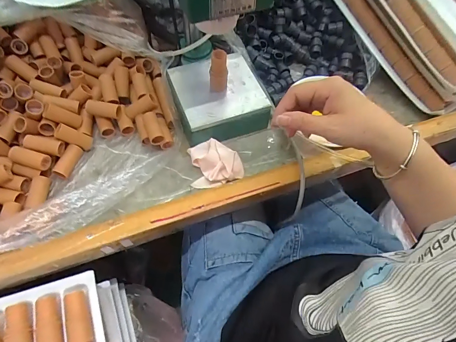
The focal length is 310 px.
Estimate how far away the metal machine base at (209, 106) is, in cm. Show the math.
Opposite edges: (178, 114), (264, 89)
True span ~ 13.6 cm
Apparent span = sqrt((264 - 178)**2 + (114 - 89)**2) = 90 px
Depth = focal length * true span / apparent span = 310 * 13.6 / 90 = 46.8 cm
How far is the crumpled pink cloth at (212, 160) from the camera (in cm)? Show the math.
Opposite edges: (191, 163), (242, 163)
True span ~ 7.1 cm
Apparent span = 242 - 191 = 51 px
Depth = focal length * true span / apparent span = 310 * 7.1 / 51 = 43.2 cm
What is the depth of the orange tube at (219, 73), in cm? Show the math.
Opposite edges: (218, 48), (218, 92)
True span ~ 6.1 cm
Apparent span = 92 - 48 = 44 px
Depth = focal length * true span / apparent span = 310 * 6.1 / 44 = 43.0 cm
